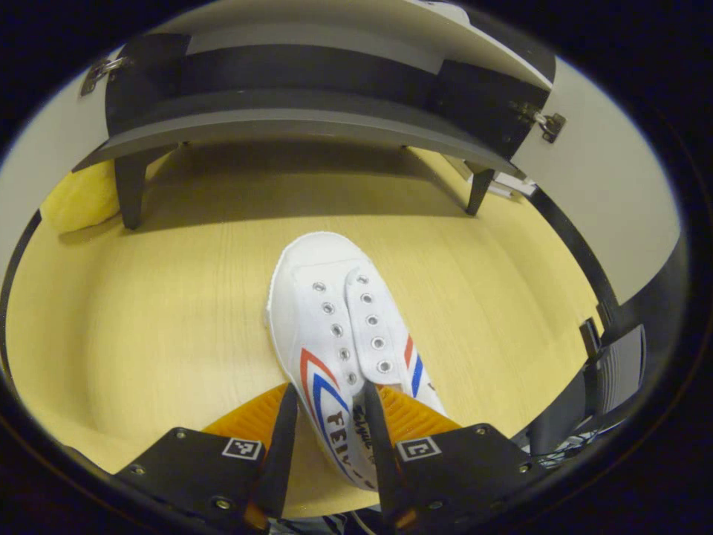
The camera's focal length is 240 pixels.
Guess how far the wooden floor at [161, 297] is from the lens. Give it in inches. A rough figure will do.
roughly 6 inches
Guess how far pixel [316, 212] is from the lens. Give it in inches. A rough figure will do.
roughly 10 inches
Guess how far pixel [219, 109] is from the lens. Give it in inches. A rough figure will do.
roughly 6 inches
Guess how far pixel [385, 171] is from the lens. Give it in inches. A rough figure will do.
roughly 14 inches
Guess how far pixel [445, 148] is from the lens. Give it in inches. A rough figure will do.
roughly 8 inches
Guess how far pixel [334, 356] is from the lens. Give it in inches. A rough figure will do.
roughly 5 inches
